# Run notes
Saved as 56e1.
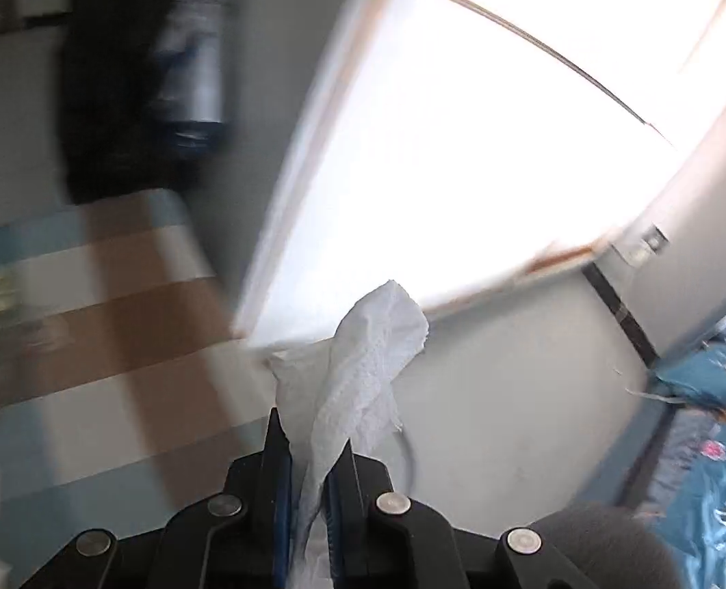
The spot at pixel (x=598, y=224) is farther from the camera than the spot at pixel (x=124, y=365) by 87.3 cm.
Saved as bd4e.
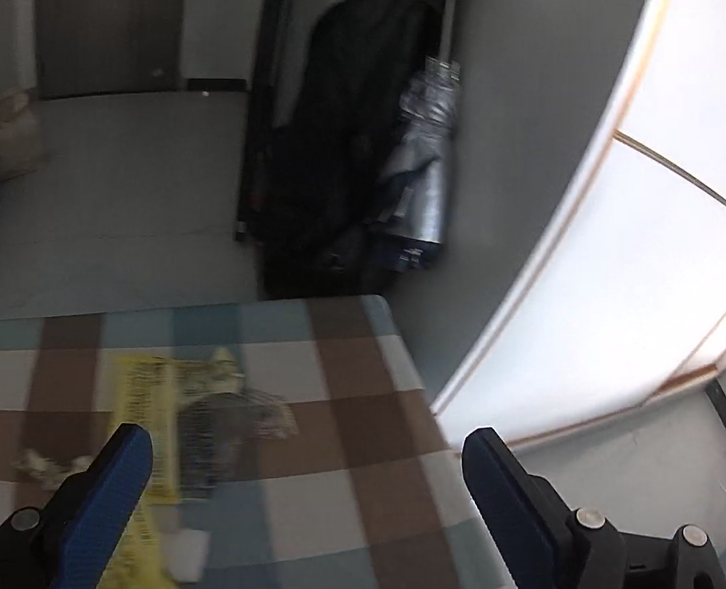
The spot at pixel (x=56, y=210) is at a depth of 104.3 cm.
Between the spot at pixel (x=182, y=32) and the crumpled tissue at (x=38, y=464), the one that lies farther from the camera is the spot at pixel (x=182, y=32).
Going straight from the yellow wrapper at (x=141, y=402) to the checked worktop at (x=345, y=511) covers 17.2 cm.
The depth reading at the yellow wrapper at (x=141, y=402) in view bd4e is 27.5 cm.
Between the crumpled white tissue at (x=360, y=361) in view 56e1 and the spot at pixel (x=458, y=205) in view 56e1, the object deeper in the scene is the spot at pixel (x=458, y=205) in view 56e1.
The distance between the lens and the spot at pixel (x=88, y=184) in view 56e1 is 37.3 cm.
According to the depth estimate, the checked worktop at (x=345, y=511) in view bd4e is 27.6 cm from the camera.
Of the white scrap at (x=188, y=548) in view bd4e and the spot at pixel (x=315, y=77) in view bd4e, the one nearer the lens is the white scrap at (x=188, y=548) in view bd4e.
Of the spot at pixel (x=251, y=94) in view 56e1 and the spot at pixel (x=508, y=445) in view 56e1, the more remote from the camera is the spot at pixel (x=508, y=445) in view 56e1.
